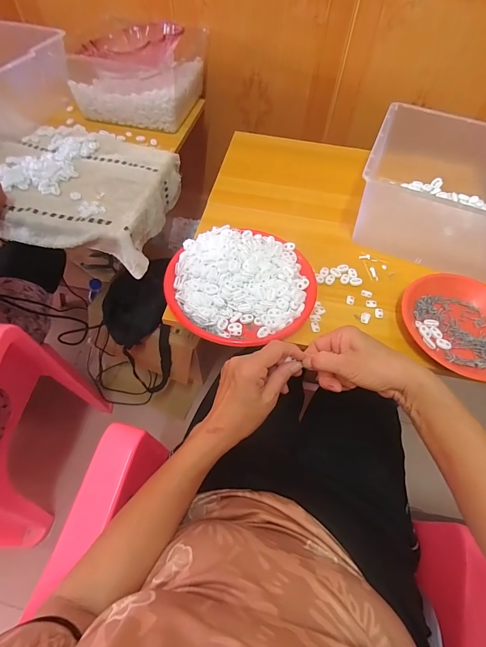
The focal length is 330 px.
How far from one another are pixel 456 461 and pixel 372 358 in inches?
4.80

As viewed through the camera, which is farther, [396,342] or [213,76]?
[213,76]

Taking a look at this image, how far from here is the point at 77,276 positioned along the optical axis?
1.10m

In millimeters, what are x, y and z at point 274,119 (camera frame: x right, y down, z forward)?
(92, -604, 977)

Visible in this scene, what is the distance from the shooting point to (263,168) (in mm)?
758

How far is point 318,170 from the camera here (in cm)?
75.8

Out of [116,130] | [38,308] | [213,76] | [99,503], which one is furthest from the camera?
[213,76]

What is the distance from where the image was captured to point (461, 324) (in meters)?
0.54

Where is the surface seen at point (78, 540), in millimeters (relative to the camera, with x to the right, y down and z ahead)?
(-183, 242, 368)

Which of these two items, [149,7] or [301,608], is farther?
[149,7]

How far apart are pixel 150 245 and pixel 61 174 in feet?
1.72

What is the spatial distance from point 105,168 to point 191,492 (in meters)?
0.67

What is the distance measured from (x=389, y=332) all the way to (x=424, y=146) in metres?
0.44

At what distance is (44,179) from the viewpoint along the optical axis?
25.86 inches

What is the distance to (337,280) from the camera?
22.66 inches

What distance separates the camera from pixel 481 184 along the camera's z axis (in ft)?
2.25

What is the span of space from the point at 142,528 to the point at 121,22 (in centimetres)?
110.4

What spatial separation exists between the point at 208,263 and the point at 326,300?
0.681 ft

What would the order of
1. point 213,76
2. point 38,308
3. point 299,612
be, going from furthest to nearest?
point 213,76 → point 38,308 → point 299,612

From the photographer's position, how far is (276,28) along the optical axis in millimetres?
797

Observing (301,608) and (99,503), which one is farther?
(99,503)

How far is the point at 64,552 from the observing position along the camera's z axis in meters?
0.36

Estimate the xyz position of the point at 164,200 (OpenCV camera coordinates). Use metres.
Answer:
(-0.178, -0.279, 0.751)
